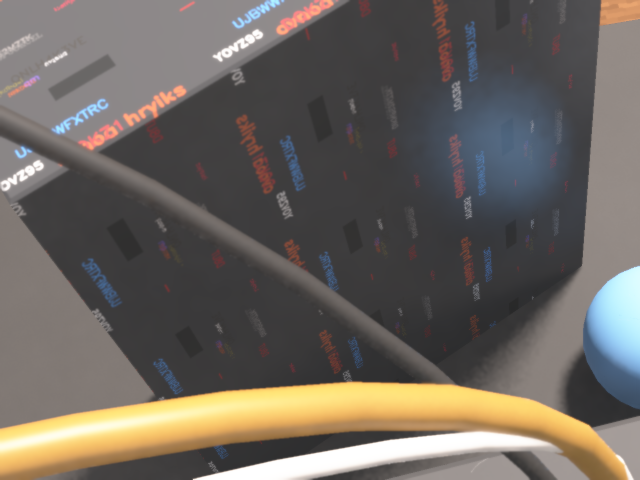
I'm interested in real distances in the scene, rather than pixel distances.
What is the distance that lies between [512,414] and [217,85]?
0.094 metres

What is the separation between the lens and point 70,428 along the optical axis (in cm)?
15.7

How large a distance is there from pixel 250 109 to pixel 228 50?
1.6 cm

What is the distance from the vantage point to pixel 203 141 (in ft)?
0.794

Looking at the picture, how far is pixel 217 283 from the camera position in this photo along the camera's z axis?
11.22 inches

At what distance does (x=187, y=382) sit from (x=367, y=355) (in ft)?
0.252

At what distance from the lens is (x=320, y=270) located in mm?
310

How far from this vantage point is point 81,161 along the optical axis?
7.26 inches

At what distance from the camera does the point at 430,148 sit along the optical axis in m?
0.297

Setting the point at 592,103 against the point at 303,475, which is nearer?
the point at 303,475

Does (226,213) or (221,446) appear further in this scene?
(221,446)

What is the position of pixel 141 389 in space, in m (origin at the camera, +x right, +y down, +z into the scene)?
(-0.071, 0.059, 0.421)

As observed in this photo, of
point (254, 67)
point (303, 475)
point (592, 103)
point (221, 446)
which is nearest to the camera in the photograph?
point (303, 475)

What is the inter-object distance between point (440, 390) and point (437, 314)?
18.5cm

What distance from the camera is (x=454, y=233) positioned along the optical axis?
1.112 feet

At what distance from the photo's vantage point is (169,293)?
0.906ft

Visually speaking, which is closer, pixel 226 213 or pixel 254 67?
pixel 254 67

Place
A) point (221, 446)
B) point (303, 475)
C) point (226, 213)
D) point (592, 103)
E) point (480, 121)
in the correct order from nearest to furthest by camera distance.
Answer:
point (303, 475), point (226, 213), point (480, 121), point (592, 103), point (221, 446)

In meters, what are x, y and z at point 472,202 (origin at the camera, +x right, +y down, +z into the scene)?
(0.047, -0.012, 0.331)

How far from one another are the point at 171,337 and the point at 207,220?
0.100m

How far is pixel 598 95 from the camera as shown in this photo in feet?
1.500

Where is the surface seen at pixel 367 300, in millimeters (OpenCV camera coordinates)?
(15, 19, 338)

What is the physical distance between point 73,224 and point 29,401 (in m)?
0.211
